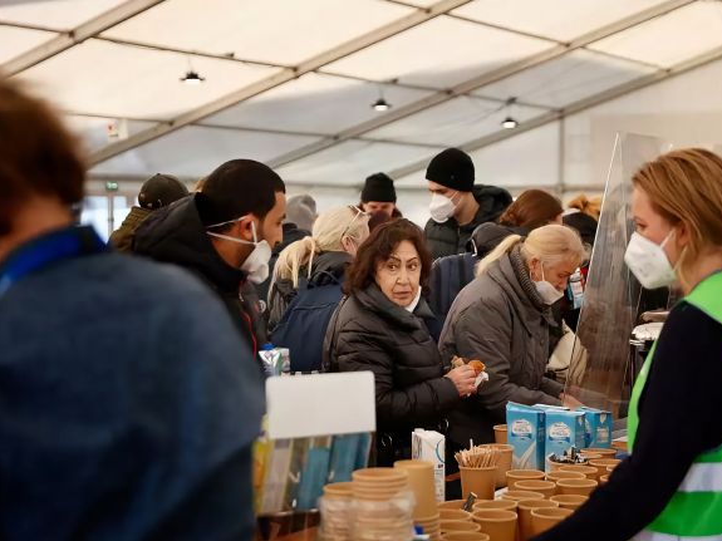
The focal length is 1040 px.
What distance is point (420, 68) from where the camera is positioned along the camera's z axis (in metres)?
11.4

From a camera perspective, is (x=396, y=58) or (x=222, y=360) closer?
(x=222, y=360)

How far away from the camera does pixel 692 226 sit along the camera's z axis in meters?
2.12

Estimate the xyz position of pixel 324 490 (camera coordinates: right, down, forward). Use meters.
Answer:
(-0.07, 0.41, 1.93)

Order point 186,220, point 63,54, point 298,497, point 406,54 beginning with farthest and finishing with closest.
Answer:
1. point 406,54
2. point 63,54
3. point 186,220
4. point 298,497

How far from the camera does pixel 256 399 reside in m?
1.22

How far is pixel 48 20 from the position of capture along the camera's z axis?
7914 millimetres

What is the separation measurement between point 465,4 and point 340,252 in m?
5.73

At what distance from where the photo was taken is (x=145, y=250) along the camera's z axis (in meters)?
2.69

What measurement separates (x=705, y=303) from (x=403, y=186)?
13.3m

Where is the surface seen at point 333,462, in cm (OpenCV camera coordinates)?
(-5, 37, 200)

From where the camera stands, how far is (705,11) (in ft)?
39.4

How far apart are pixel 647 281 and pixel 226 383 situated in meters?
1.49

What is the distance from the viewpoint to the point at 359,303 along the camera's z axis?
11.6 ft

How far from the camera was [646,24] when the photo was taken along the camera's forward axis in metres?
11.9

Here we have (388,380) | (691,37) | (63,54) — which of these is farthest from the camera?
(691,37)

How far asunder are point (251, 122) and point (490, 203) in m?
6.35

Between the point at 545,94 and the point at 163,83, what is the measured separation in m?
5.87

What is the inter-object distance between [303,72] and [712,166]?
8.64m

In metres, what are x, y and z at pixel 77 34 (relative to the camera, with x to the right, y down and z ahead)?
(-2.22, -1.85, 8.24)

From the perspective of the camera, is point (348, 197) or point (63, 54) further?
point (348, 197)

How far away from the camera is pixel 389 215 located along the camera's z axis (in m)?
6.12
